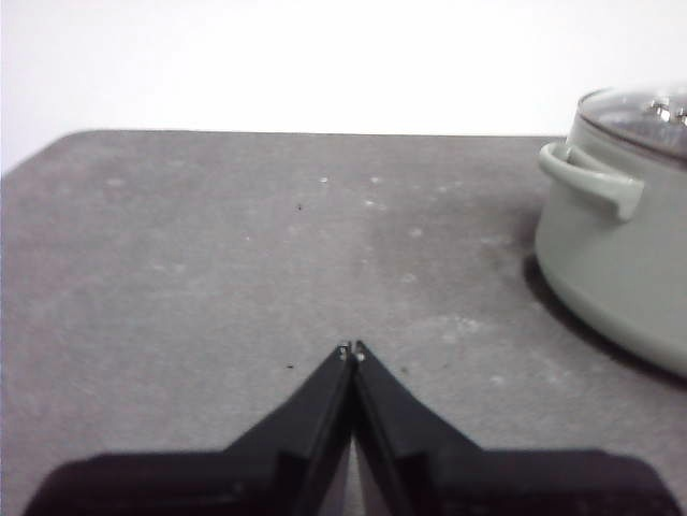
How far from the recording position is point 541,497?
5.2 centimetres

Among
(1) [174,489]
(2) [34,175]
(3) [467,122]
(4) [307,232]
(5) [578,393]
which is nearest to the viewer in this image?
(1) [174,489]

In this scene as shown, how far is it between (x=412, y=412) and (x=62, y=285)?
1.203 ft

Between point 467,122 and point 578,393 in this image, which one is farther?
point 467,122

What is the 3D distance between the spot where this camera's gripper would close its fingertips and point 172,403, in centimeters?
18.8

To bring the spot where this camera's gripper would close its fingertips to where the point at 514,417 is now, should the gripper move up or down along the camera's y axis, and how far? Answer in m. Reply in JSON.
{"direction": "down", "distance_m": 0.065}

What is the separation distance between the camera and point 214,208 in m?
0.507

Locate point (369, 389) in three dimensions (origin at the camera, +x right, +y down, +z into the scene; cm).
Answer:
(0.4, 2.7, 10.1)

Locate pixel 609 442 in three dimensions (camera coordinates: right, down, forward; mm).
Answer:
(142, 101, 270)

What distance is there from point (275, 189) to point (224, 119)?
0.245 meters

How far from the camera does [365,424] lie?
0.325ft

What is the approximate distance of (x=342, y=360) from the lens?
11.7 centimetres

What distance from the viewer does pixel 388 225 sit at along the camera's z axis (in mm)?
489

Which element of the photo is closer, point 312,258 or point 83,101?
point 312,258

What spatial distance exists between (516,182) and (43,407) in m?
0.531

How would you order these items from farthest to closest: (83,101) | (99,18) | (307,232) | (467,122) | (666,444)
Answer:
(467,122) → (83,101) → (99,18) → (307,232) → (666,444)

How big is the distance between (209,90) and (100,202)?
0.930 feet

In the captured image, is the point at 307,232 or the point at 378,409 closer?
the point at 378,409

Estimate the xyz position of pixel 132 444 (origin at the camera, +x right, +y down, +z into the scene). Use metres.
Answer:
(-0.114, 0.097, 0.256)

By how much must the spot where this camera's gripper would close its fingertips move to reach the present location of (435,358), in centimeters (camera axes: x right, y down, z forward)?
(5.6, 3.9, 19.0)

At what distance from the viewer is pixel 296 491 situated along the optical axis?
6.7 centimetres

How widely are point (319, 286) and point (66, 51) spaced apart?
0.546 m

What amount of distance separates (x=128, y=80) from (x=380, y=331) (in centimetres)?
57.1

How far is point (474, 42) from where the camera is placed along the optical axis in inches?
28.25

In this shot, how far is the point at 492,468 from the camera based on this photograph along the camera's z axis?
55 millimetres

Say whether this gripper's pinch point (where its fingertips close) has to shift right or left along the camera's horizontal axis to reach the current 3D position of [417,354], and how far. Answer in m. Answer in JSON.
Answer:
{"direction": "right", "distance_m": 0.044}

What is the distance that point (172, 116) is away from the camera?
2.375ft
